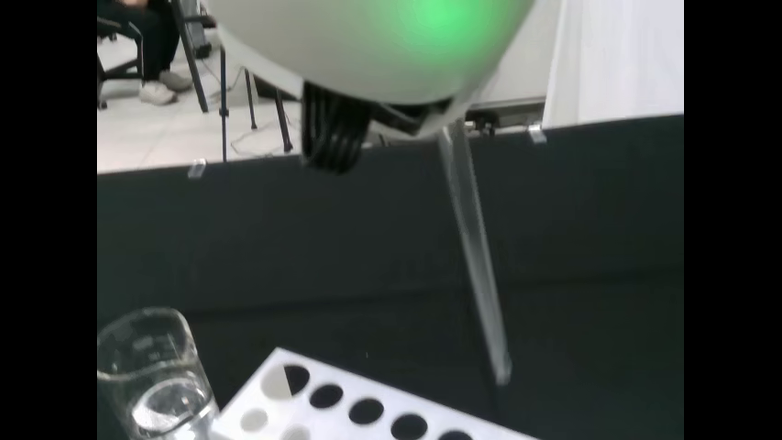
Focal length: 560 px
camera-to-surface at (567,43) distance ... 55 inches.
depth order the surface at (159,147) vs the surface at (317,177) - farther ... The surface at (159,147).
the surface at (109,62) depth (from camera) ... 145 inches.
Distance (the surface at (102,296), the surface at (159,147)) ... 94 inches.
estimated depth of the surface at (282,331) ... 21 inches.
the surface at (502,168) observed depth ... 30 inches.
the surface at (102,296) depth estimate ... 23 inches.
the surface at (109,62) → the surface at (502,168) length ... 145 inches.
